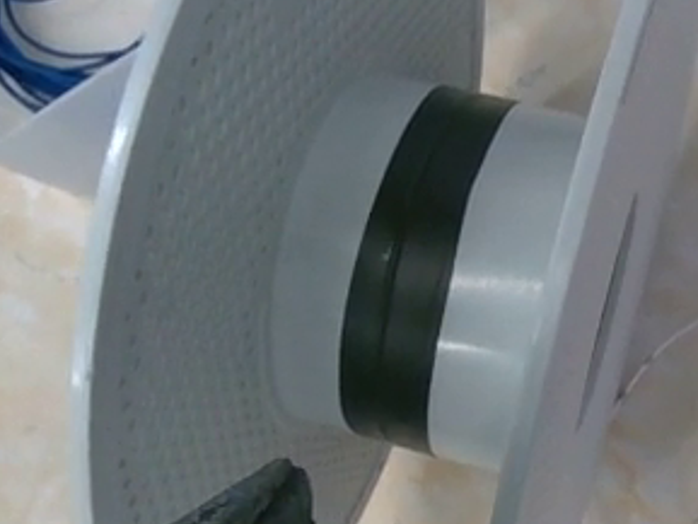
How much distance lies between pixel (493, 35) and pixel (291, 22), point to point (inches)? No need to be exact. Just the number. 7
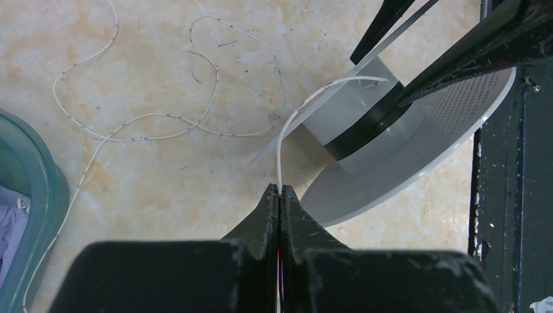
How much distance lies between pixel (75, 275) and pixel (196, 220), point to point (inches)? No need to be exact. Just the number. 12
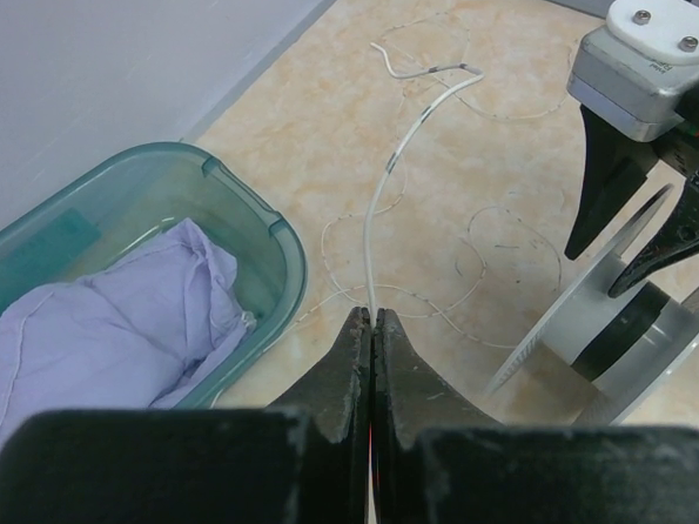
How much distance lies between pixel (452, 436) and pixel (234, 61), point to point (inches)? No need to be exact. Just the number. 27
